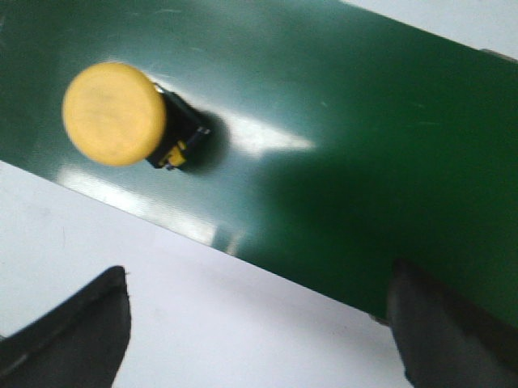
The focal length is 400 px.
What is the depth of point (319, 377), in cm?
29.1
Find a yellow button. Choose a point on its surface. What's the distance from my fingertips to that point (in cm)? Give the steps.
Where the fingertips would meet: pixel (266, 294), depth ≈ 11.7 cm
Yellow button: pixel (114, 108), depth ≈ 15.2 cm
Ahead = object depth − fingertip depth = 15.2 − 11.7 = 3.5 cm
Right of the fingertips ≈ -5.7 cm
Down from the fingertips ≈ -6.1 cm
Distance = √(ahead² + right² + down²) = √(3.5² + (-5.7)² + (-6.1)²) = 9.1 cm
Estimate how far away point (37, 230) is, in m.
0.307
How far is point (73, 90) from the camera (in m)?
0.154
